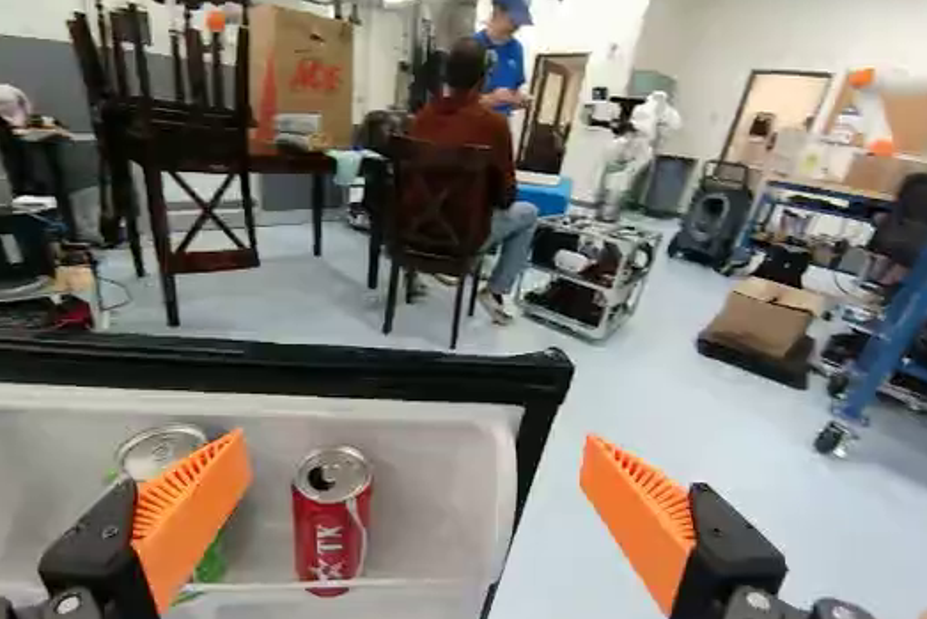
- which farther the red can or the cardboard box: The cardboard box.
- the red can grasp width: 0.05 metres.
- real length of the red can: 0.09 metres.
